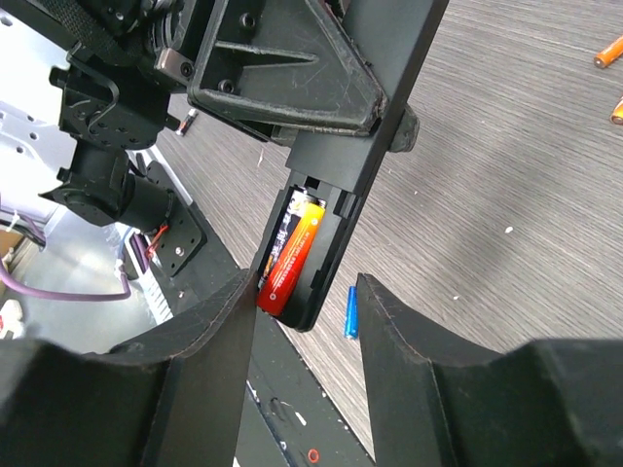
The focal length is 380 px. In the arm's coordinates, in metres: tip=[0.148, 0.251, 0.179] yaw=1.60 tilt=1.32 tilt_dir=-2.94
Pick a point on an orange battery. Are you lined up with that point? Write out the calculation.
Orange battery: pixel (274, 296)
Where the gripper would land if it went straight down: (305, 279)
Gap right in the image ≈ -0.004 m
Gap up in the image ≈ -0.009 m
Image right, in the arm's axes = (cos(yaw), sin(yaw)) = (cos(1.60), sin(1.60)) = (-0.029, 1.000)
Image up, in the arm's axes = (-sin(yaw), cos(yaw)) = (-1.000, -0.029)
Move = gap right × image right + gap up × image up = -0.004 × (-0.029, 1.000) + (-0.009) × (-1.000, -0.029) = (0.009, -0.004) m
Target = tip + move = (0.148, 0.251) + (0.009, -0.004) = (0.157, 0.247) m
Distance to move = √(0.009² + (-0.004)²) = 0.010 m
Lined up (within 0.02 m)? 0.010 < 0.02, so yes
